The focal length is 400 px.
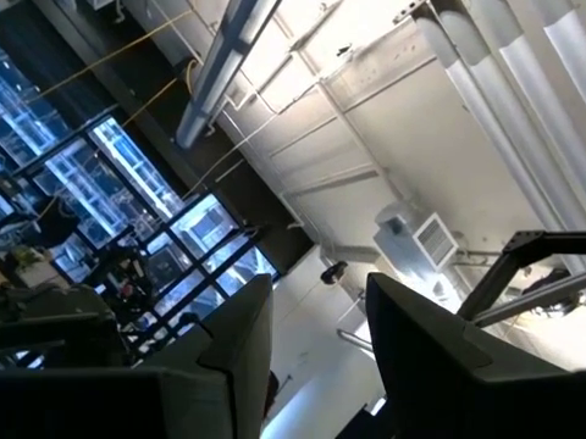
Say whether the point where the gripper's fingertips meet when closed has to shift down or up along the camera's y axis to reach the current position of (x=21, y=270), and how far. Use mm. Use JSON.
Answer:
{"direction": "down", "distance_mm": 208}

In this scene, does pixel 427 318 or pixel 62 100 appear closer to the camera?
pixel 427 318

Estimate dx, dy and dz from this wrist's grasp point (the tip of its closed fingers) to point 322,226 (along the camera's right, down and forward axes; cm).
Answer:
(38.6, 7.0, 515.6)

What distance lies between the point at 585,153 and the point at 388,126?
1648mm

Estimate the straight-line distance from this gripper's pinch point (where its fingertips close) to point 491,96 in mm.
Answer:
1794

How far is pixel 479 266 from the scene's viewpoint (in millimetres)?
3376

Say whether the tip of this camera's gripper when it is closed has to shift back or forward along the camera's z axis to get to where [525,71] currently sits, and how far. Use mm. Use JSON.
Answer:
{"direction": "forward", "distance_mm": 1359}

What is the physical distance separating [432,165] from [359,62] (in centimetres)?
93.4

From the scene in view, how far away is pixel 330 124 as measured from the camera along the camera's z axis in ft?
11.830

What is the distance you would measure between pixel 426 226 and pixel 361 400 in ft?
9.083

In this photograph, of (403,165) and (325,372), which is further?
(325,372)

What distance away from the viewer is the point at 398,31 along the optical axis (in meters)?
2.429

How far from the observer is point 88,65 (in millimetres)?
4355

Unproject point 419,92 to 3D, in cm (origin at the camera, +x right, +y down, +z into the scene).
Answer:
(83.7, -84.6, 264.4)

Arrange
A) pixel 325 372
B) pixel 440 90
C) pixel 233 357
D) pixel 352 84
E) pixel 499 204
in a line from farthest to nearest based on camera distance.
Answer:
pixel 325 372
pixel 352 84
pixel 499 204
pixel 440 90
pixel 233 357

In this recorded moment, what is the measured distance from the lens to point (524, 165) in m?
1.756

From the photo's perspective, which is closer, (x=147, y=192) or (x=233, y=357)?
(x=233, y=357)

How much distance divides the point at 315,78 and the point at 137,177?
2.417 metres

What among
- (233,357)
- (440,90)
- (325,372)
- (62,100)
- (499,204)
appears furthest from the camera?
(325,372)

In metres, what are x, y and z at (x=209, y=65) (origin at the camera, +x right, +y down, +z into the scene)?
(-0.529, -0.976, 2.494)

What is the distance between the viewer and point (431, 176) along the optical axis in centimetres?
311.2

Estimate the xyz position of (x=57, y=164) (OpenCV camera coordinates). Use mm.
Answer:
(-2473, -584, 4085)

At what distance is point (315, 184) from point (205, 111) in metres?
1.743

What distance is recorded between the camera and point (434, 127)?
2759 millimetres

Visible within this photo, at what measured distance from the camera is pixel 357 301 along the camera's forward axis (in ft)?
18.366

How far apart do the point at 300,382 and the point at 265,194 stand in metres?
2.493

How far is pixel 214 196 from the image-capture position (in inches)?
198.46
